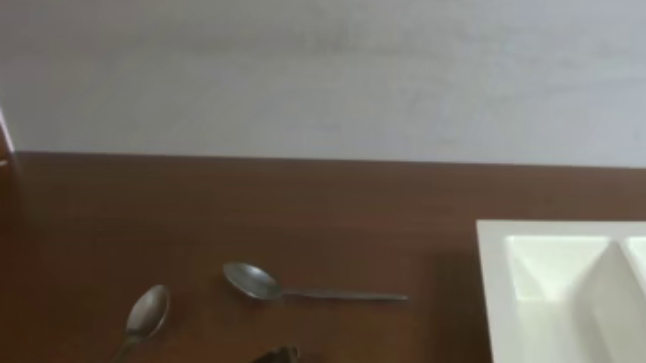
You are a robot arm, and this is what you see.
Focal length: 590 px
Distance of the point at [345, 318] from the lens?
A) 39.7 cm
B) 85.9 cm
A
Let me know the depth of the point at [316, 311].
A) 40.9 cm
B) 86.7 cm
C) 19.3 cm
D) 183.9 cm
A
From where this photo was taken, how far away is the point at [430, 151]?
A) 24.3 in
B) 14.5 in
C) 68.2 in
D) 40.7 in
A
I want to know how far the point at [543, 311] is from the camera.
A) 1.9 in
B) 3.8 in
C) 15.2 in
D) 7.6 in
C
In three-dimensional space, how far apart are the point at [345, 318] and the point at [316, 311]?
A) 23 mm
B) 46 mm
A
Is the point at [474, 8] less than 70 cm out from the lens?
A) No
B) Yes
B
